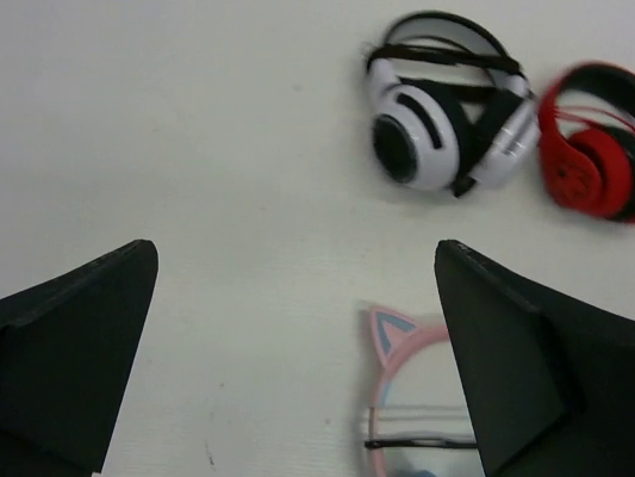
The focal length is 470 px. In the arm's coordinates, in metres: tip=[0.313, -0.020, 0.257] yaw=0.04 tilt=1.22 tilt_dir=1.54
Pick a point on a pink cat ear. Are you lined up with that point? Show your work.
Pink cat ear: at (387, 328)
Where the gripper would land if lowered straight down: (251, 314)
Offset right in the picture ≈ 0.121 m
Offset up in the picture ≈ -0.011 m
Picture right, in the arm's axes = (cos(yaw), sin(yaw)) = (cos(0.04), sin(0.04)) = (0.999, 0.040)
Picture up, in the arm's axes = (-sin(yaw), cos(yaw)) = (-0.040, 0.999)
Move = offset right × picture right + offset up × picture up = 0.121 × (0.999, 0.040) + (-0.011) × (-0.040, 0.999) = (0.121, -0.006) m
New position = tip + move = (0.313, -0.020) + (0.121, -0.006) = (0.434, -0.026) m
Distance to move = √(0.121² + (-0.006)²) = 0.121 m
Lined up (within 0.02 m)? 0.121 ≥ 0.02, so no
